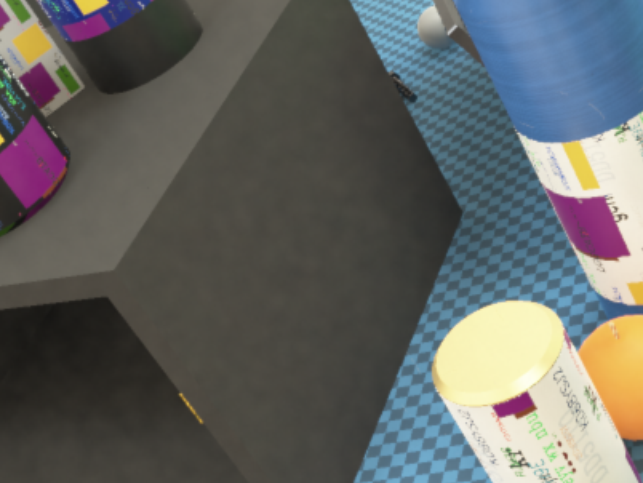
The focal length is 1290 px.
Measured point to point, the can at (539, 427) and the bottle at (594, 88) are 16.3cm apart.
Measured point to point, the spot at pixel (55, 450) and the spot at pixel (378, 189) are 29.5cm apart.
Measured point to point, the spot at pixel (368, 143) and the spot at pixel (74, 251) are 24.0cm apart.
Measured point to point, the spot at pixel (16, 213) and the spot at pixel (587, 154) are 30.1cm apart.
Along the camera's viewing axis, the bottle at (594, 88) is 61.4cm out.
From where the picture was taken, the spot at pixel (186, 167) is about 66.4cm away.
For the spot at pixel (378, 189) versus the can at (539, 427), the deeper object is the spot at pixel (378, 189).
